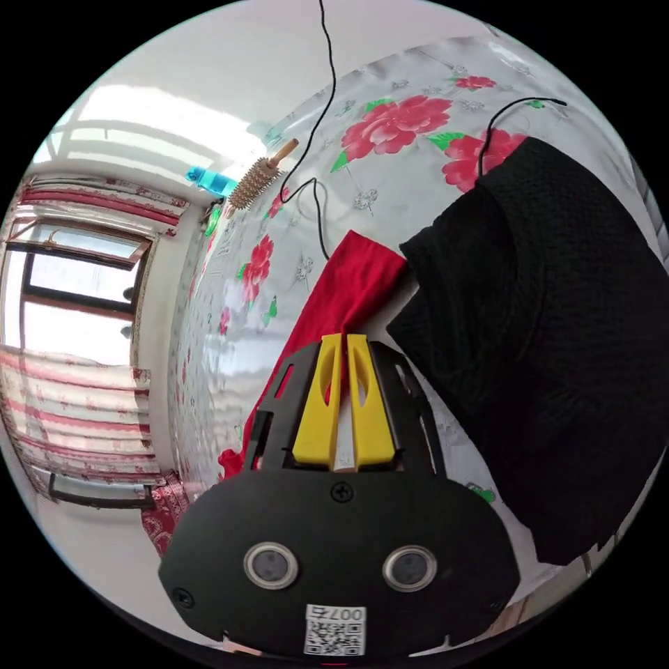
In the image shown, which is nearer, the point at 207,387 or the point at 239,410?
the point at 239,410

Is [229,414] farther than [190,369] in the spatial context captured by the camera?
No

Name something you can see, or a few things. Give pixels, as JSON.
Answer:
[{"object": "black knitted garment", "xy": [543, 334]}]

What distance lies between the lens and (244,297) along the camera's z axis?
544 mm

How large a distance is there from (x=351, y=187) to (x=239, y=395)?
58.0cm

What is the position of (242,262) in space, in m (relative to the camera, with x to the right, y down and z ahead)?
(-0.314, -0.274, 0.604)

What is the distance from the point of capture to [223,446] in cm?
60.1

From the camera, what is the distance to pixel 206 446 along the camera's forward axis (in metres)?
0.770

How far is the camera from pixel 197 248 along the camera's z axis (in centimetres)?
150.3

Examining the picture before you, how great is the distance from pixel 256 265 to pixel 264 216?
191mm

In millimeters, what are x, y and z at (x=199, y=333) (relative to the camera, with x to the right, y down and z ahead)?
(-735, -44, 933)

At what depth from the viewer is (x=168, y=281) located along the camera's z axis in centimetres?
148.4

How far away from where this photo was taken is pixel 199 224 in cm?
150.9

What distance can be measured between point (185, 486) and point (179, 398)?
131.0 cm

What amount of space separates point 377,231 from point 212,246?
50.70 inches

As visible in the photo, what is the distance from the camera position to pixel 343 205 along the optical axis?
30.9 cm

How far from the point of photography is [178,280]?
157.0 cm

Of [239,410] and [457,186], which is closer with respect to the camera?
[457,186]
